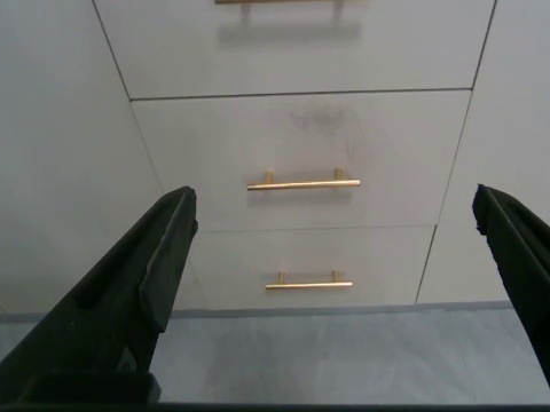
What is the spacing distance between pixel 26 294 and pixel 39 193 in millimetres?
341

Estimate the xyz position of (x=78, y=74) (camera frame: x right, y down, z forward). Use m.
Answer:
(-0.214, -0.144, 0.429)

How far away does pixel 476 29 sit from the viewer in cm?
35.9

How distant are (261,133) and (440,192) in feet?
0.87

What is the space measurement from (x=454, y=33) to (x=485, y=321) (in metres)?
0.63

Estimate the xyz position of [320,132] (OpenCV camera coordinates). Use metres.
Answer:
(0.056, -0.091, 0.456)

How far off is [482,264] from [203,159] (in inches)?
19.76

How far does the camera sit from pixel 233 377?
77.3 cm

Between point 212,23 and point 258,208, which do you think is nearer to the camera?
point 212,23

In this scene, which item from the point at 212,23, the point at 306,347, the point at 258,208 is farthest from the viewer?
the point at 306,347

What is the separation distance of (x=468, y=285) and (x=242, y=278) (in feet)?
1.38

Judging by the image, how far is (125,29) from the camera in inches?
15.32

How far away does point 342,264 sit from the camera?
0.64m

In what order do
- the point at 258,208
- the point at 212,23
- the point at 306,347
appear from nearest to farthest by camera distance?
1. the point at 212,23
2. the point at 258,208
3. the point at 306,347

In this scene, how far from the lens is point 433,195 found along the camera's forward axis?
1.693ft

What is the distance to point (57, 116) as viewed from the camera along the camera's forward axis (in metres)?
0.47

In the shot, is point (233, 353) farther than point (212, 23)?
Yes

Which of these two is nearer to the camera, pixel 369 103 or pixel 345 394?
pixel 369 103

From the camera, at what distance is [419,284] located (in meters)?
0.67

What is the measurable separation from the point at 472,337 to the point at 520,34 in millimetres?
604

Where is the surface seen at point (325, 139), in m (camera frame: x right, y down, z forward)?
(0.064, -0.083, 0.462)

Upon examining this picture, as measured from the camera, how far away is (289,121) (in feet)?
1.47

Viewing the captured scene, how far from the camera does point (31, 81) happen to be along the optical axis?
17.31 inches
